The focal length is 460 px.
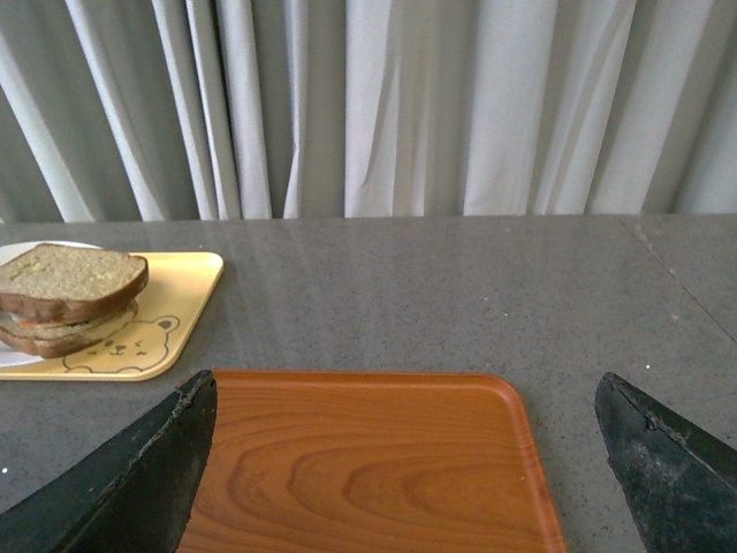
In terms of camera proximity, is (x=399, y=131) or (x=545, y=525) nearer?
(x=545, y=525)

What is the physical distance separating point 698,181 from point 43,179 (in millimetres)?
1012

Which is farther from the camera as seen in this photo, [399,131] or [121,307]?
[399,131]

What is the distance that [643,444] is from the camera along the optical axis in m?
0.08

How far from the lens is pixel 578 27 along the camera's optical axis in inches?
21.40

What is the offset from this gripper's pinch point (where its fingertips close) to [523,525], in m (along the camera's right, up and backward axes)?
(0.098, -0.145, -0.212)

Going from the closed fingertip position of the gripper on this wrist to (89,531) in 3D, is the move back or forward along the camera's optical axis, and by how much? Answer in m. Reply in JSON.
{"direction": "back", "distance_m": 0.040}

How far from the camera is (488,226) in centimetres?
69.5

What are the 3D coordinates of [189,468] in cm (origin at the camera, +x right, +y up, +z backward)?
(-3.4, -3.5, -8.6)

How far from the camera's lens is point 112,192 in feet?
2.44

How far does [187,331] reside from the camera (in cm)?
48.8

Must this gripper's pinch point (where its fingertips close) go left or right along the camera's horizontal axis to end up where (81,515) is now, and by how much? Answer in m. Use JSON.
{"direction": "left", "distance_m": 0.046}

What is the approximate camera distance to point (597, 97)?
0.58 meters

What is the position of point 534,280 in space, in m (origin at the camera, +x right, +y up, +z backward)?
(0.207, 0.002, -0.571)

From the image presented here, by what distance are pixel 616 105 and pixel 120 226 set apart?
74.9 centimetres

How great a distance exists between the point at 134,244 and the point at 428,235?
0.43m

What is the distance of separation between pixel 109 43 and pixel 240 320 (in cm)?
41.4

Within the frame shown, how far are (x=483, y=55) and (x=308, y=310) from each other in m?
0.39

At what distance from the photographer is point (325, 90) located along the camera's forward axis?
24.52 inches

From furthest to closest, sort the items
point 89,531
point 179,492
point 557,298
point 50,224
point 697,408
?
point 50,224 → point 557,298 → point 697,408 → point 179,492 → point 89,531

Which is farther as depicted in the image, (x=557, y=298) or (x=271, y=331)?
(x=557, y=298)

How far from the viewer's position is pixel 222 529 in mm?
315

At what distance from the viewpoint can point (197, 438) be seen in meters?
0.09

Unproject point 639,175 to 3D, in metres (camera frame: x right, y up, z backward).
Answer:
(0.392, 0.154, -0.658)

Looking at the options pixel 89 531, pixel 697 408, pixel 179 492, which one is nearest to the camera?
pixel 89 531

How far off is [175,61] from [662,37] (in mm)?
610

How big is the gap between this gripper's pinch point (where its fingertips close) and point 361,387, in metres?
0.33
